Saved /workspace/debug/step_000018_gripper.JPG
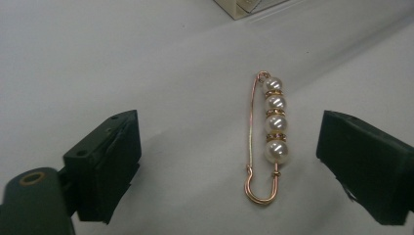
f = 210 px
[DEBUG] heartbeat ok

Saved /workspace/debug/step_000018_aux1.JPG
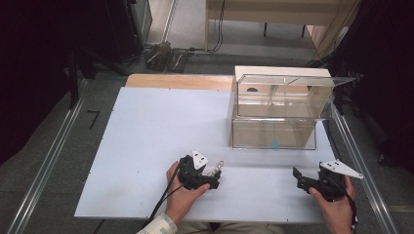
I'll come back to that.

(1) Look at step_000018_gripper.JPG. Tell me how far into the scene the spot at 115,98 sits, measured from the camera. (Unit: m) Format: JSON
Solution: {"result_m": 0.120}
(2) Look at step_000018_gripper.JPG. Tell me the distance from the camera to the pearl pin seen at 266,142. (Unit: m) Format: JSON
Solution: {"result_m": 0.111}
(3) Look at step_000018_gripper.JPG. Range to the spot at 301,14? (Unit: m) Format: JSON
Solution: {"result_m": 0.175}
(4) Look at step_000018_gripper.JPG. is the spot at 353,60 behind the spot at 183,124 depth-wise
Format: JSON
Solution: {"result": true}
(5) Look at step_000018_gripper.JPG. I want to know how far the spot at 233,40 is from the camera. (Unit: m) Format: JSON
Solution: {"result_m": 0.152}
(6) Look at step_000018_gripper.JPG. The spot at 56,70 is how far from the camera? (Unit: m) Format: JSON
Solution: {"result_m": 0.129}
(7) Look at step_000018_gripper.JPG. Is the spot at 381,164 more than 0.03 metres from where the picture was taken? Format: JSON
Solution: {"result": true}
